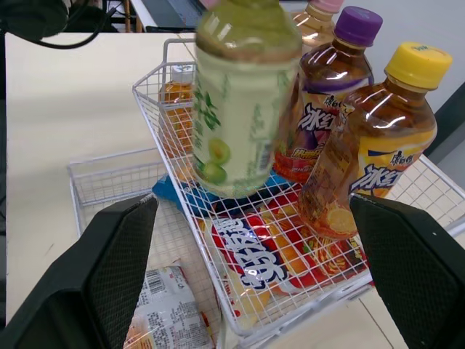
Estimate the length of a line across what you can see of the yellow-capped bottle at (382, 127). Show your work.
Real size: about 17.6 cm
Edge pixels: (304, 223), (444, 52)
Size in the image = sqrt((444 - 304)^2 + (223 - 52)^2) = 221 px
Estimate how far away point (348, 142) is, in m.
0.21
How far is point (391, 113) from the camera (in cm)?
18.7
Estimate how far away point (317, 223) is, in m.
0.27
